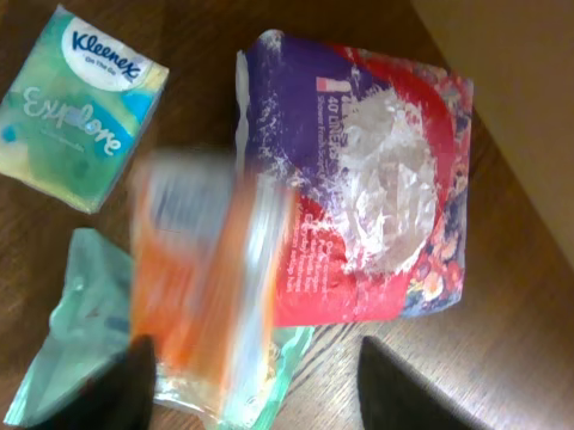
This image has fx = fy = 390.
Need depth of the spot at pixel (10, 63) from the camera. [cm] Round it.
17 cm.
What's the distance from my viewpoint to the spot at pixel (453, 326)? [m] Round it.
0.29 m.
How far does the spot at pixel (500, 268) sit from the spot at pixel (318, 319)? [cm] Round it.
19 cm.
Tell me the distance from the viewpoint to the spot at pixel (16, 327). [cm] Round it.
17 cm.
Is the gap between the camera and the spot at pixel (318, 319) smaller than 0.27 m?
Yes.
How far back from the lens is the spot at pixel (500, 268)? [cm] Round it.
31 cm.
